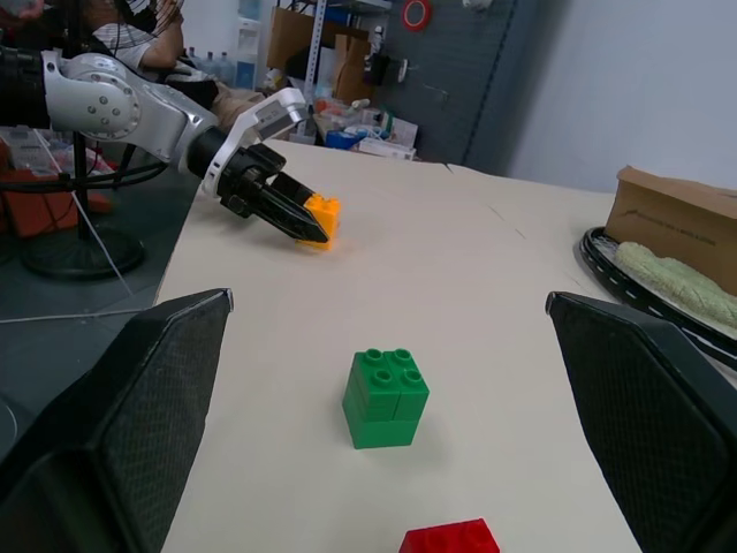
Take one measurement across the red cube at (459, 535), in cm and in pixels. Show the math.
True size ~ 2.9 cm
Opposite edges: (407, 535), (492, 535)
Size in pixels = 492 - 407 = 85 px
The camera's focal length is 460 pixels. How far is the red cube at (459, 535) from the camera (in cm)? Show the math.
Distance = focal length * true size / size in pixels = 460 * 2.9 / 85 = 15.7 cm
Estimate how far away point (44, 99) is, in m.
0.331
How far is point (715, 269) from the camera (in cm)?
44.5
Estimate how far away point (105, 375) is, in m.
0.061
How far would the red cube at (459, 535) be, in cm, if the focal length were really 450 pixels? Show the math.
Distance = focal length * true size / size in pixels = 450 * 2.9 / 85 = 15.4 cm
